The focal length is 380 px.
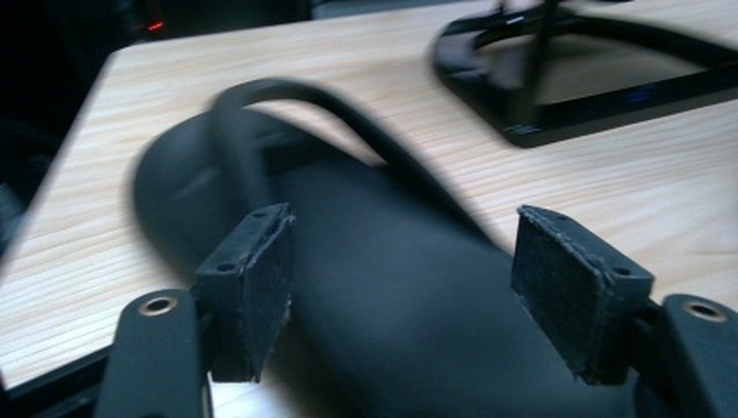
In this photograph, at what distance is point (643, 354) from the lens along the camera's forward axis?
0.06 m

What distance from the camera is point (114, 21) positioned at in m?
1.20

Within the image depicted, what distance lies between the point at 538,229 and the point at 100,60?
5.062ft

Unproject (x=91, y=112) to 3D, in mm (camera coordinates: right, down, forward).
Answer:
(-241, -84, 325)

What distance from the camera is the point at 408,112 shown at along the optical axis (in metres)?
0.30

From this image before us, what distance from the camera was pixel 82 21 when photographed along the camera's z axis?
1.15 m

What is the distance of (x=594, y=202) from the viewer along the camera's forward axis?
0.696 feet

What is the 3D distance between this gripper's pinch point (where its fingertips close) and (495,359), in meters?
0.06

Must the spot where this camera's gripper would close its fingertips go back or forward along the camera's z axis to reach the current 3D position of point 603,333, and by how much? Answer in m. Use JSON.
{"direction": "back", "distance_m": 0.046}

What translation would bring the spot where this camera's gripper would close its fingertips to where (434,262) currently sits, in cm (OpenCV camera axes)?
(2.1, 1.7, 6.2)

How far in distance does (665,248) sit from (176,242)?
242 millimetres

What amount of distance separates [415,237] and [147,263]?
0.14 meters

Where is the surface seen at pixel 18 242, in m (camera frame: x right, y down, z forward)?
(-0.195, 0.019, 0.208)

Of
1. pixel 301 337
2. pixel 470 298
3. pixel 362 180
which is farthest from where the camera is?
pixel 362 180

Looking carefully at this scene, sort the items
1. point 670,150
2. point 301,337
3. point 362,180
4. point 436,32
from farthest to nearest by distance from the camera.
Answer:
1. point 436,32
2. point 670,150
3. point 362,180
4. point 301,337

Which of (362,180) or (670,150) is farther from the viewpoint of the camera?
(670,150)

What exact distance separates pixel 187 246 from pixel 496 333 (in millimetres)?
144

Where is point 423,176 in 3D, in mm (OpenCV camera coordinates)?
(30, -18, 208)

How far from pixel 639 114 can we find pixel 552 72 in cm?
9.9

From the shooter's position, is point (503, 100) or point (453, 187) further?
point (503, 100)

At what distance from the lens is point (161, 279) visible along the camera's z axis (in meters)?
0.18

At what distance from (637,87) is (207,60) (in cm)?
40.3

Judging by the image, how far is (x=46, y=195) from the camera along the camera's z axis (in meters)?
0.24

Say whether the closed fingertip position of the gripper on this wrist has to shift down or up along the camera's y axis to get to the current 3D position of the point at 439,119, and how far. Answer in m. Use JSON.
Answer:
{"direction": "up", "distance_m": 0.077}

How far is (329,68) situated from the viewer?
0.37 m

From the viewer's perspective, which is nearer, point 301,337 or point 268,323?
point 268,323

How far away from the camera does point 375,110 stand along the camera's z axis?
11.95 inches
